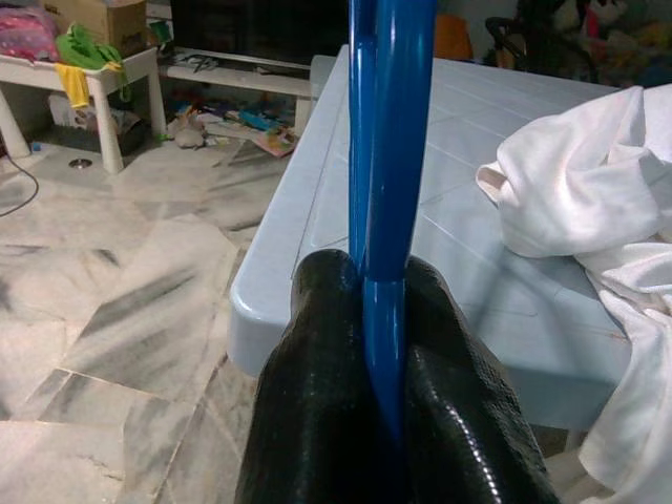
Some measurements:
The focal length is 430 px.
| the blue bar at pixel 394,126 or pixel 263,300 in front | The blue bar at pixel 394,126. |
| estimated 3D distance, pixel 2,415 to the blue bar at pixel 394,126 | 109.2 centimetres. |
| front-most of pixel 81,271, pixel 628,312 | Pixel 628,312. |
